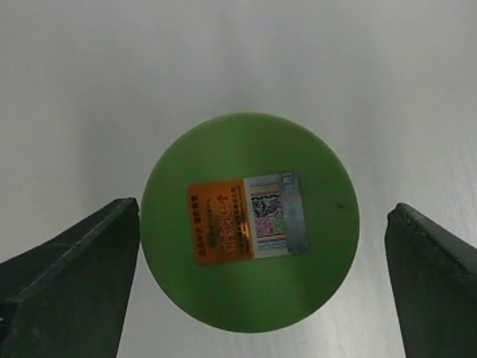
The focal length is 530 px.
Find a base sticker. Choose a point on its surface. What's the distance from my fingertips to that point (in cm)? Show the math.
Where the fingertips would meet: pixel (258, 217), depth ≈ 14.9 cm
Base sticker: pixel (246, 219), depth ≈ 11.4 cm
Forward = object depth - fingertip depth = 11.4 - 14.9 = -3.5 cm
Right of the fingertips ≈ -0.3 cm
Down from the fingertips ≈ -0.4 cm
Distance = √(forward² + right² + down²) = √((-3.5)² + (-0.3)² + (-0.4)²) = 3.5 cm
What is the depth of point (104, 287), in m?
0.120
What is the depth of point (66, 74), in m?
0.223
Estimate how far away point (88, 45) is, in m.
0.222
